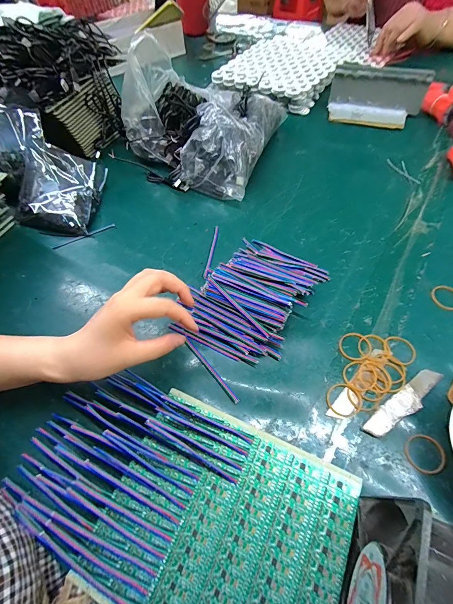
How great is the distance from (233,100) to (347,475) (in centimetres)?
57.7

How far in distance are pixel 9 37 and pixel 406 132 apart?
667 millimetres

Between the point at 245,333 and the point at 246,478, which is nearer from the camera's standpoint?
the point at 246,478

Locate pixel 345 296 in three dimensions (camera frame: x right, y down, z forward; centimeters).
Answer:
(14.8, -0.6, 36.0)

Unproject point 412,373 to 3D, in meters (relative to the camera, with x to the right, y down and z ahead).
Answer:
(0.193, 0.075, 0.302)

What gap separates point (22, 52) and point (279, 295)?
0.53 metres

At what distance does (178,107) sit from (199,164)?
0.14 metres

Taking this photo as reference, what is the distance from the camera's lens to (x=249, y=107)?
50.3cm

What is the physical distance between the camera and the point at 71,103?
1.625 ft

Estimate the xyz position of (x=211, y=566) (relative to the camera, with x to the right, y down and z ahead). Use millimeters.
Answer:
(-12, 211, 231)

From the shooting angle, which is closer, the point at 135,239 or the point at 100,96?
the point at 135,239

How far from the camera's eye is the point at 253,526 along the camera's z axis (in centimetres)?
24.2

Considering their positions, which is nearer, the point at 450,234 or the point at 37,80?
the point at 450,234

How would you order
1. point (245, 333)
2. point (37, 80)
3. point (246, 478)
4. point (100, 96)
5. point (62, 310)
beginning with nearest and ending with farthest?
point (246, 478) → point (245, 333) → point (62, 310) → point (37, 80) → point (100, 96)

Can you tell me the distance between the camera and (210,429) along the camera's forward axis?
0.935ft

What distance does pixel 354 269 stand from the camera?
15.02 inches

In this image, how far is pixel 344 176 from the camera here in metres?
0.49

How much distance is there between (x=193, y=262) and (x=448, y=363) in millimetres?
323

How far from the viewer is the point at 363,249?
0.40 meters

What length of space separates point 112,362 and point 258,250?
0.800 feet

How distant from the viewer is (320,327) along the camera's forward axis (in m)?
0.34

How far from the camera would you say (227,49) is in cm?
79.4

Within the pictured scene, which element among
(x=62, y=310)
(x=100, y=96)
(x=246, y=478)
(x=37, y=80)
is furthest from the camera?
(x=100, y=96)
